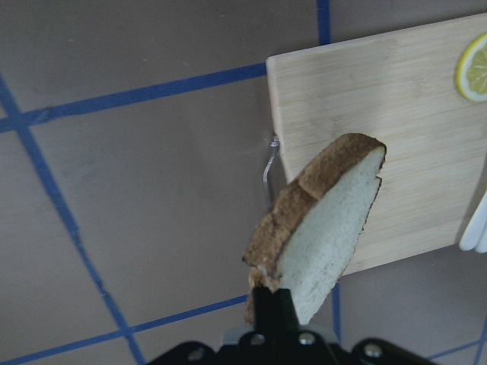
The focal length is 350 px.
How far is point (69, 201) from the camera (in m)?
0.291
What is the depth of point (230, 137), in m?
0.293
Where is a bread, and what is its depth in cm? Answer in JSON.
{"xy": [303, 242], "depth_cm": 16.3}
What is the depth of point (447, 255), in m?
0.422
